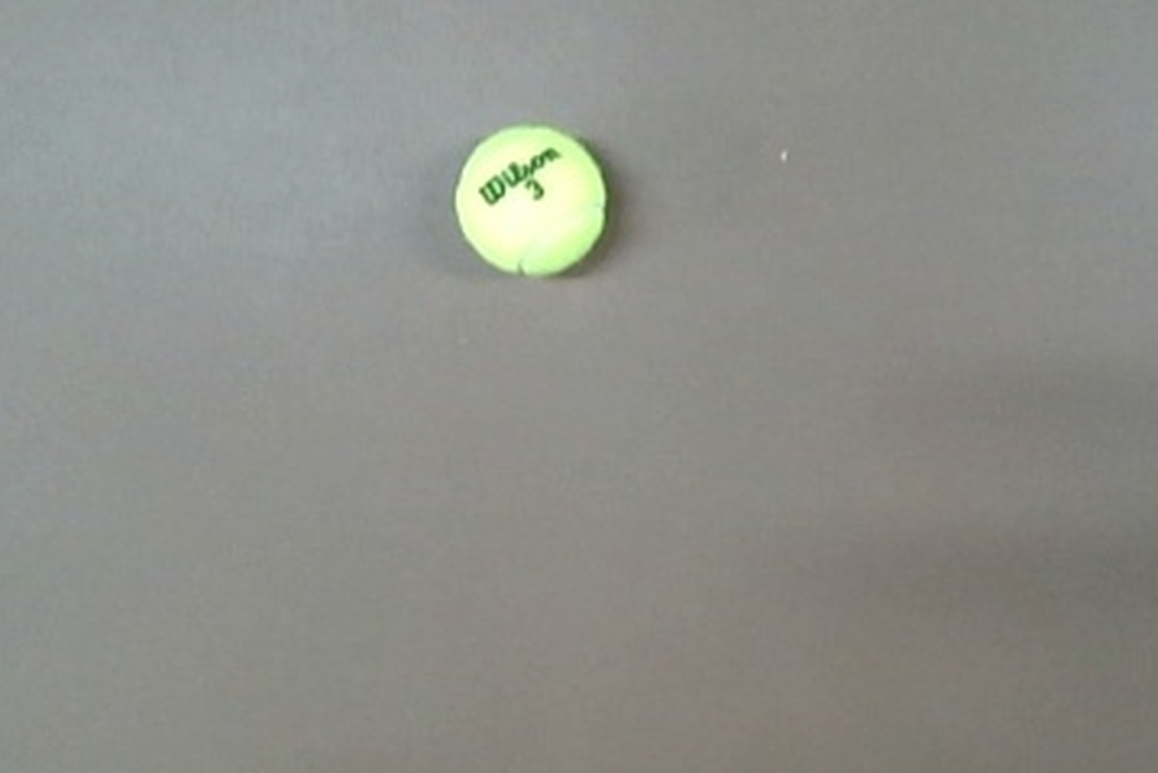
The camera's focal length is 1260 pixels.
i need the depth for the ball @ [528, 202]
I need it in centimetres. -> 56.6 centimetres from the camera.
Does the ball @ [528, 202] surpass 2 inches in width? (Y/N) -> Y
